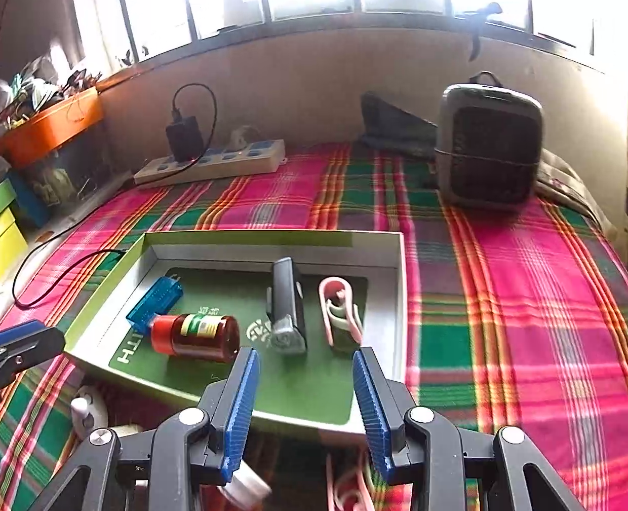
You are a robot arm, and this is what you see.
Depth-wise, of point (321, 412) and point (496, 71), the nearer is point (321, 412).
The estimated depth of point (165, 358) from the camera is 8 inches.
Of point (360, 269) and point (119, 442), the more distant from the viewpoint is point (360, 269).
